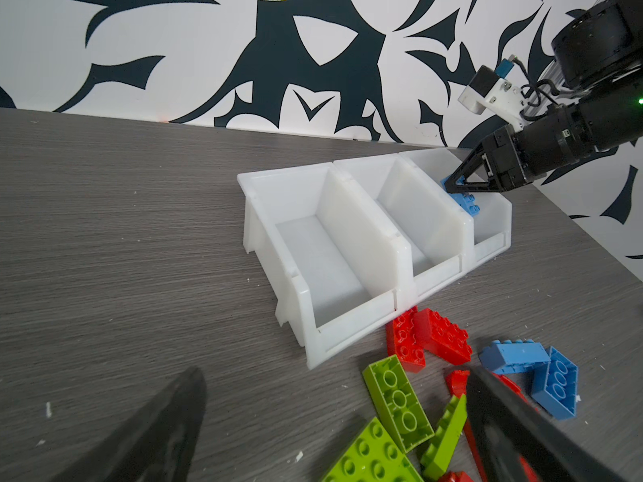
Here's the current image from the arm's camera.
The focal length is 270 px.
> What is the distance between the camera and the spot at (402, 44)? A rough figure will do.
499 millimeters.
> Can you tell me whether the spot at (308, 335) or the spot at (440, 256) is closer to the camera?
The spot at (308, 335).
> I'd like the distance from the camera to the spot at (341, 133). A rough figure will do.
593 millimeters.
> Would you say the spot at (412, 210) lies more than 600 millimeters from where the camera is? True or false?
False.
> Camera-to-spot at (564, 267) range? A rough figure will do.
470 millimeters.
